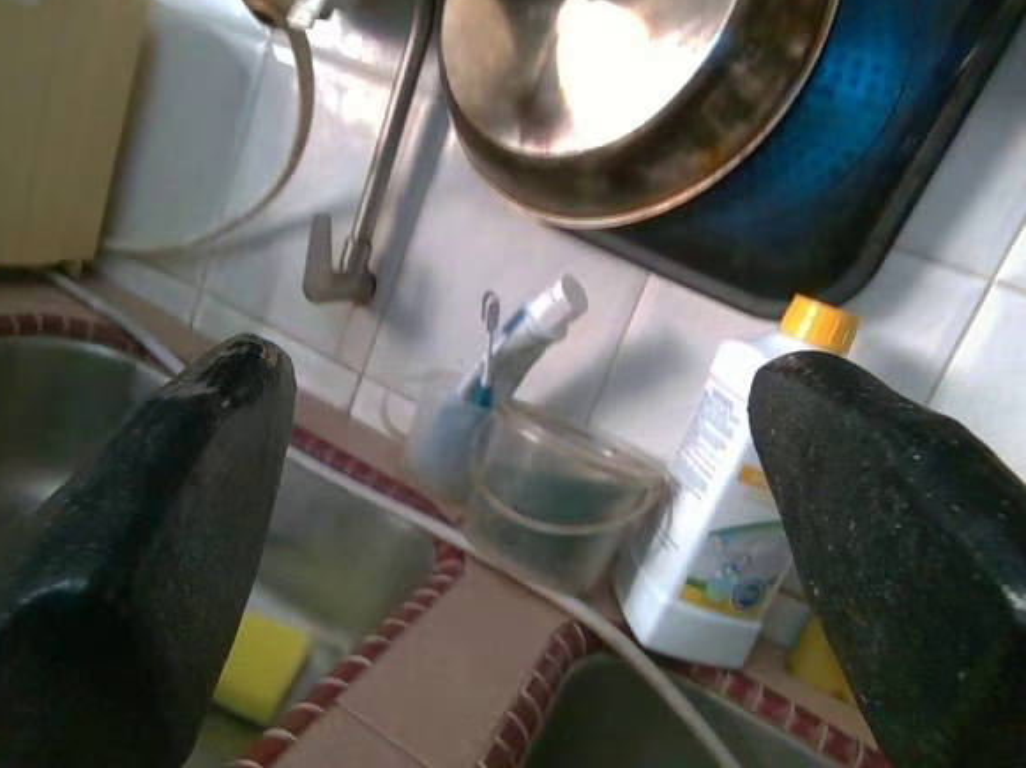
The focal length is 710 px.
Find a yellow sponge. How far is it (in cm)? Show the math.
Location: (271, 648)
Opposite edges: (243, 717), (280, 622)
Size in the image = √((280 − 243)² + (717 − 622)²) = 102 px
Actual size ≈ 7.1 cm
Depth = focal length × actual size ÷ size in the image = 710 × 7.1 ÷ 102 = 49.4 cm
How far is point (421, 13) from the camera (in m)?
0.539
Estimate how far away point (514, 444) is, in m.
0.443
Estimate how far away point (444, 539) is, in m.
0.478
